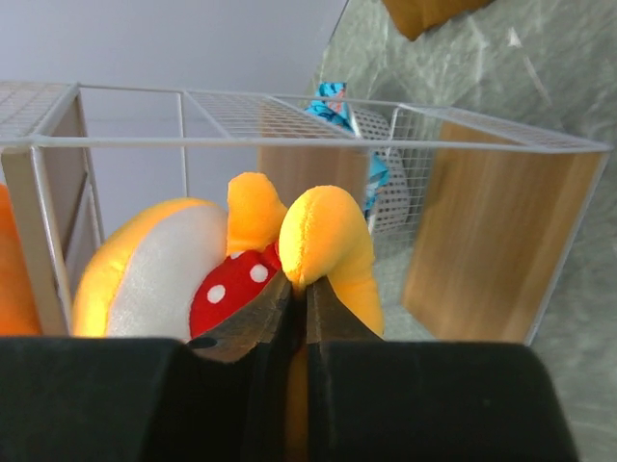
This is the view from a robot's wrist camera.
Prompt: How far from the camera would you say the red-dotted toy located at 227,289 is?
Response: 0.152 m.

Prompt: distance from camera to the surface at 15,392?
Response: 0.031 m.

Prompt: depth from camera for the surface at 17,315
Response: 0.171 m.

